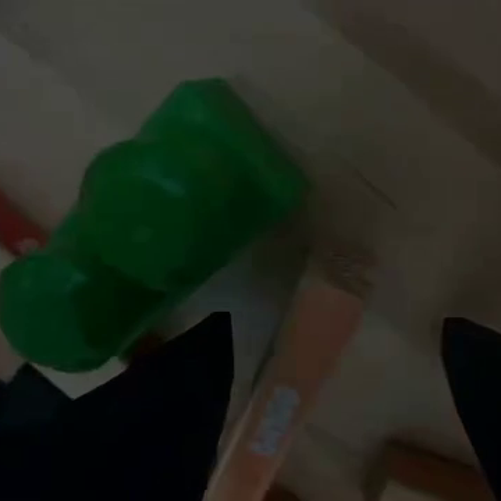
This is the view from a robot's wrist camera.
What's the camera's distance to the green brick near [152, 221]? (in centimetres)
Close to 7.7 centimetres.

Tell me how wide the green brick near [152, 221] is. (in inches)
It measures about 1.2 inches.

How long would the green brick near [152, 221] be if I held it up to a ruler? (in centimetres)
6.6 centimetres.

